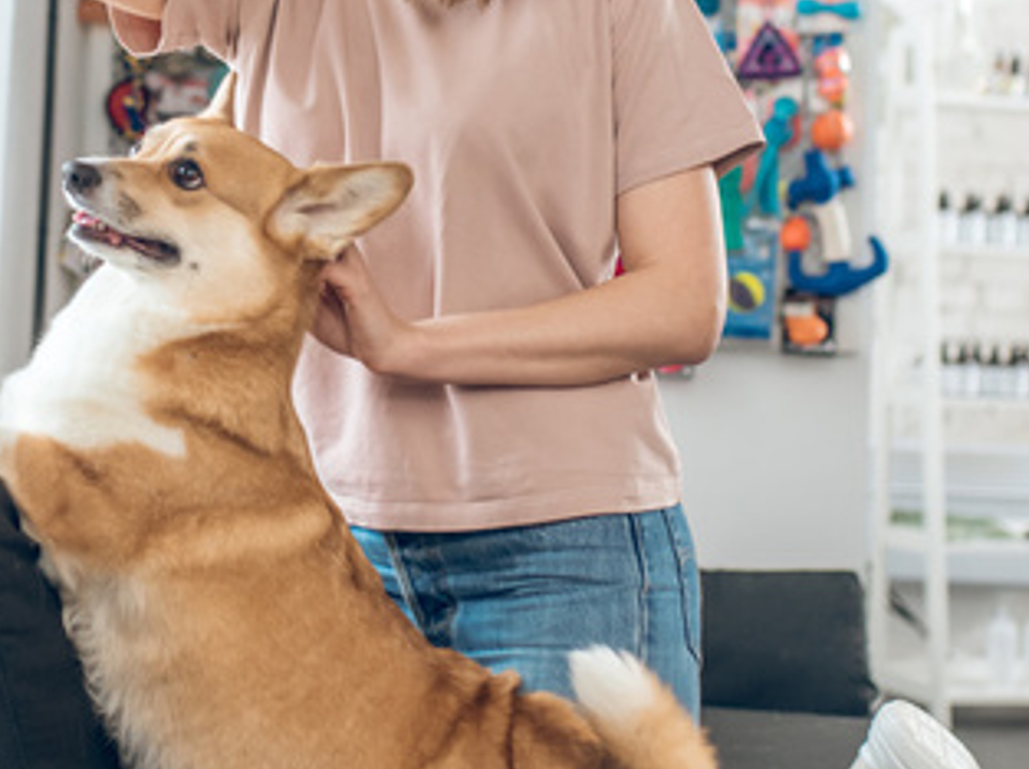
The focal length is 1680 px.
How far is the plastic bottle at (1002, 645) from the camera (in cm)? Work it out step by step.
Opposite edges: (1003, 601), (1003, 680)
Actual size ≈ 22.7 cm
Apparent size = 680 - 601 = 79 px
Depth = focal length × actual size / apparent size = 1680 × 22.7 / 79 = 482.7 cm
